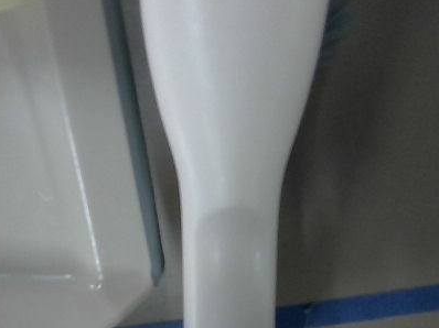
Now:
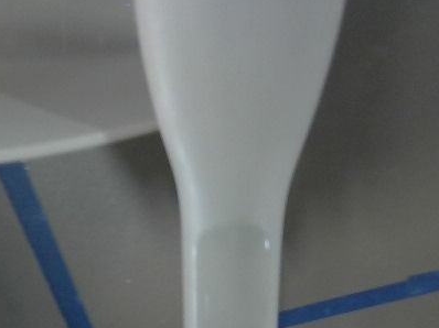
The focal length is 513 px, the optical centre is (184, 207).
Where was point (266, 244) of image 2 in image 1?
moved
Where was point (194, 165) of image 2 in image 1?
moved
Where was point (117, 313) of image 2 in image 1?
out of view
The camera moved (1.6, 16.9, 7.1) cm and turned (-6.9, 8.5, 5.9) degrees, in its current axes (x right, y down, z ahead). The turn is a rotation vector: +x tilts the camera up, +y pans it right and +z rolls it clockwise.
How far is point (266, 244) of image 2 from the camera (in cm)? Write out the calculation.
Same point in image 1: it moved, so can't triangulate
Estimated depth ~ 11.8 cm
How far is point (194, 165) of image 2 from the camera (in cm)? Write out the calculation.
Same point in image 1: it moved, so can't triangulate
Estimated depth ~ 10.9 cm
